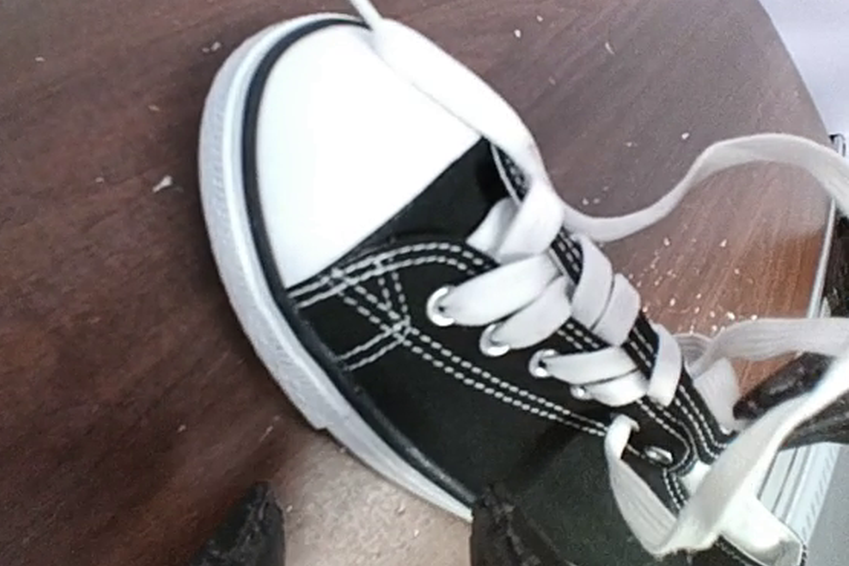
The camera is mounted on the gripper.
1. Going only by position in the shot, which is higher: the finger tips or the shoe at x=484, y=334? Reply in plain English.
The shoe at x=484, y=334 is higher in the shot.
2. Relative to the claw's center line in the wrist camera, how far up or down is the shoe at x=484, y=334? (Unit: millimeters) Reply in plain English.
Relative to where the jaws point in the wrist view, the shoe at x=484, y=334 is 18 mm up.
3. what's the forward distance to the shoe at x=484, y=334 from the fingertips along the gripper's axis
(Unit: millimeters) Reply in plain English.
The approach-axis offset between the TCP and the shoe at x=484, y=334 is 36 mm.
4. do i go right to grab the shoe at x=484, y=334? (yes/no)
Yes.
